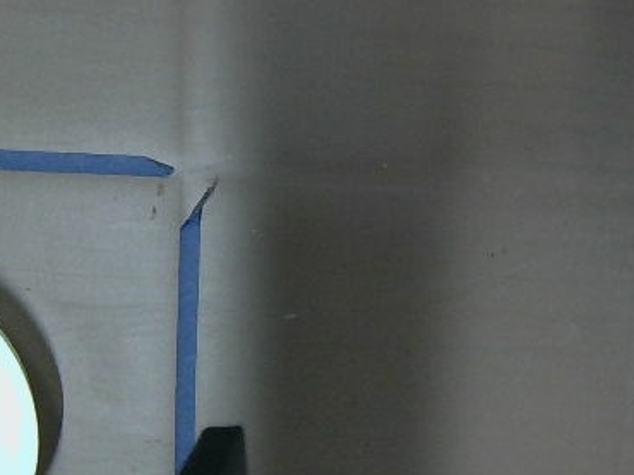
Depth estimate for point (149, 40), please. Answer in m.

Close to 0.383 meters.

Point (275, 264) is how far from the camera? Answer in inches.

It's 15.9 inches away.

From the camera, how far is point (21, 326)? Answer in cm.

I'd say 41.5 centimeters.

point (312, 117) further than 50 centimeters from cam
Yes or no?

no

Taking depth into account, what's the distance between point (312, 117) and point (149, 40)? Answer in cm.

Estimated: 8.5 centimeters.

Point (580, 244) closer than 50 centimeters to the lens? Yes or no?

yes

